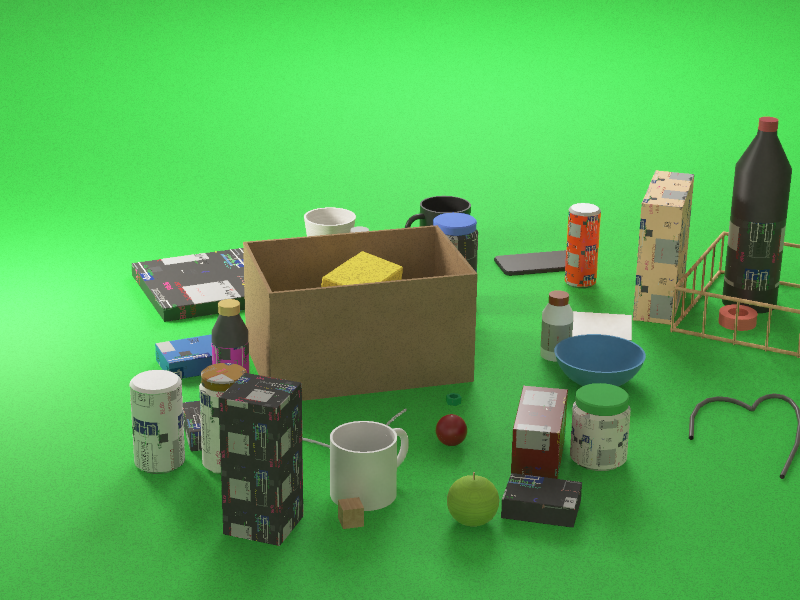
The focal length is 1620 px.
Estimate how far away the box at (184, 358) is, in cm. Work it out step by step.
True size ≈ 7.8 cm
Endpoints: (158, 362), (211, 354)
Size in pixels = sqrt((211 - 158)^2 + (362 - 354)^2) = 54 px
Distance from the camera = focal length * true size / size in pixels = 1620 * 7.8 / 54 = 234.0 cm
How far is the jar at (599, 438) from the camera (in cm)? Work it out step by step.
True size ≈ 11.4 cm
Endpoints: (597, 470), (603, 383)
Size in pixels = sqrt((603 - 597)^2 + (470 - 383)^2) = 87 px
Distance from the camera = focal length * true size / size in pixels = 1620 * 11.4 / 87 = 212.3 cm
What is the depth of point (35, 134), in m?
3.419
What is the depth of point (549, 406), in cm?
213.4
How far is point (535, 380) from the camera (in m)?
2.373
